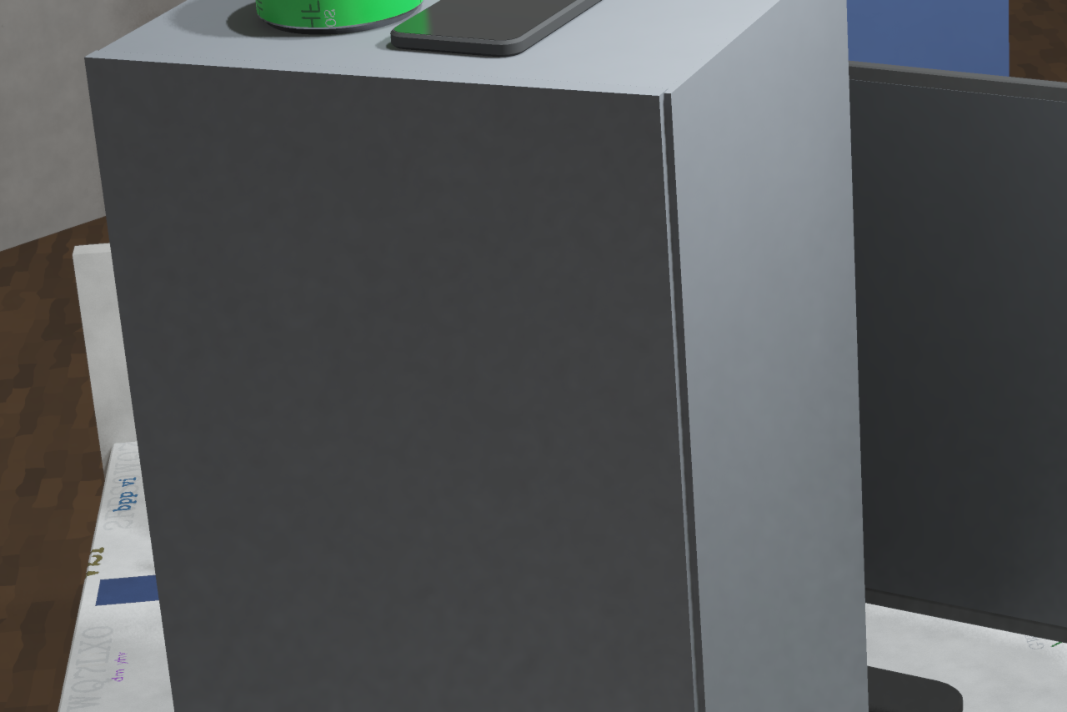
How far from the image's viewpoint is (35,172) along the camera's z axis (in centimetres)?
473.8

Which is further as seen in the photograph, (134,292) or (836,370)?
(836,370)

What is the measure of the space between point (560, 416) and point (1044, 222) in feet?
1.318

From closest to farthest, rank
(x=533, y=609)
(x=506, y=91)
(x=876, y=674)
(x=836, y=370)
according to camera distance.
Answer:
(x=506, y=91) → (x=533, y=609) → (x=836, y=370) → (x=876, y=674)

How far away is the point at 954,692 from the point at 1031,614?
16.3 centimetres

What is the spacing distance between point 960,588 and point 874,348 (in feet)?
0.528

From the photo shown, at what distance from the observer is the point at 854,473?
1.634 meters

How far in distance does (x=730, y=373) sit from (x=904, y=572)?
42.7cm

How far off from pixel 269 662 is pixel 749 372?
30.2 cm

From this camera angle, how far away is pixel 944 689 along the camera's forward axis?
6.325 ft

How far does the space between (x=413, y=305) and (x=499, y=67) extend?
0.126 m

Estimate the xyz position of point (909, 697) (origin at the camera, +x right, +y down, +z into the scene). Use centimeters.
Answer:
(24.8, 22.5, 192.2)

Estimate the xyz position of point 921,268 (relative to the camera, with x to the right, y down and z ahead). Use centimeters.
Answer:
(22.9, -5.2, 172.5)

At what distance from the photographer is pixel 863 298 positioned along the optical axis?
69.04 inches

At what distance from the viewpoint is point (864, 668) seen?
5.537ft

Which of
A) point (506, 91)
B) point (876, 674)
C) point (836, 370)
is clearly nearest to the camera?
point (506, 91)

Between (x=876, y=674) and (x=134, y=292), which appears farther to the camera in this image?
(x=876, y=674)

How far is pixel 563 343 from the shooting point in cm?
138.7

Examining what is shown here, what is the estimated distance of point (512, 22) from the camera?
4.623 ft

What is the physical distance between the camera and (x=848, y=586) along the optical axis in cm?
164.3

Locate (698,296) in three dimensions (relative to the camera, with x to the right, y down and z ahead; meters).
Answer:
(0.078, -0.028, 1.376)

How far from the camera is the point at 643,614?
56.25 inches
